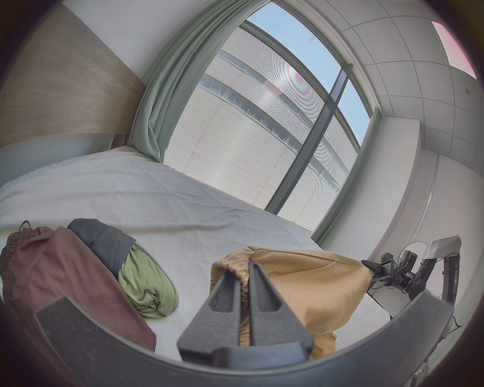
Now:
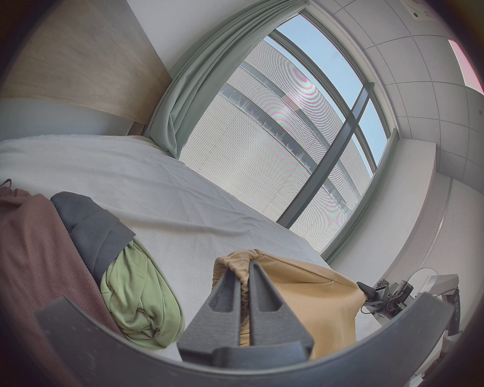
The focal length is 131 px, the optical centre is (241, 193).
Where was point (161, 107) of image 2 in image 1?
[139, 116]
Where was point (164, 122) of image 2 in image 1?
[144, 130]
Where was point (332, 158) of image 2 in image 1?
[315, 139]
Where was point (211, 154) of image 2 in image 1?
[194, 154]
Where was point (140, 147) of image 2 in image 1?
[125, 159]
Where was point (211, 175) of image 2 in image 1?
[196, 173]
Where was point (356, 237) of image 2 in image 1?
[344, 216]
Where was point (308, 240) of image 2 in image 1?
[298, 223]
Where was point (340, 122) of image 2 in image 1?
[321, 105]
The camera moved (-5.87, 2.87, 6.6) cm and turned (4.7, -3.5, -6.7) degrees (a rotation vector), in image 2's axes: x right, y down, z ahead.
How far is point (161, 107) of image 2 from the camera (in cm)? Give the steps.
In image 1: (139, 116)
Lens distortion: too large to triangulate
Depth ≈ 69.5 cm
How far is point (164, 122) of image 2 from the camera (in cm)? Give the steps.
In image 1: (144, 130)
Lens distortion: too large to triangulate
Depth ≈ 72.2 cm
